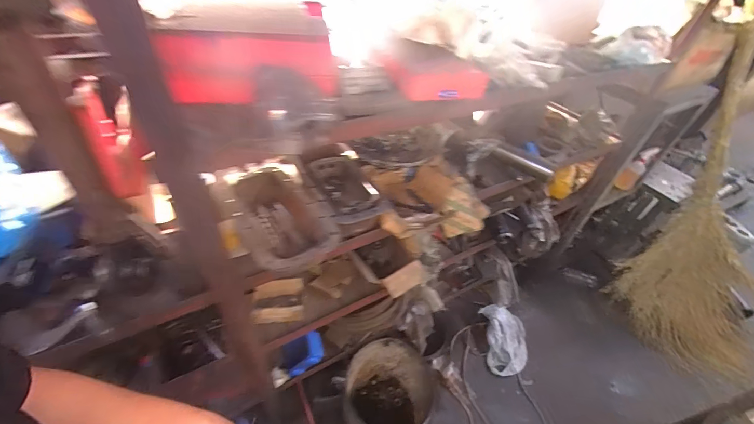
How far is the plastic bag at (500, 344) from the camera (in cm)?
152.0
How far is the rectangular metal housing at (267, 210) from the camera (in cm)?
72.4
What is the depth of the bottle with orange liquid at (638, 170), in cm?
147.2
